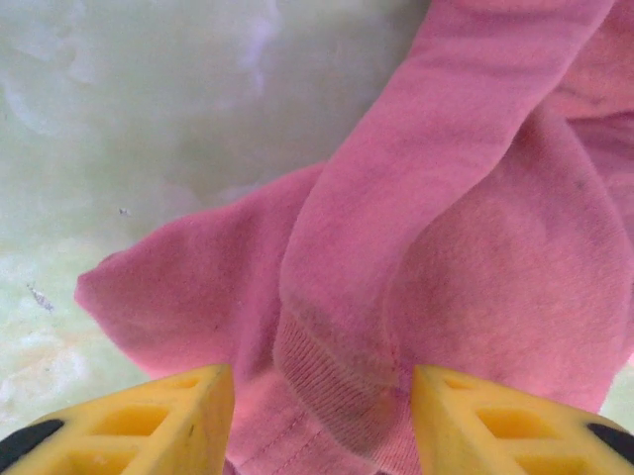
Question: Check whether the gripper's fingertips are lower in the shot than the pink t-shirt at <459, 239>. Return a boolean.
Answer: true

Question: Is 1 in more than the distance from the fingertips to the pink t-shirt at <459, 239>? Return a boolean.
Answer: false

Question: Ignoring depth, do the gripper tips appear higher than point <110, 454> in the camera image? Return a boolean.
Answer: true

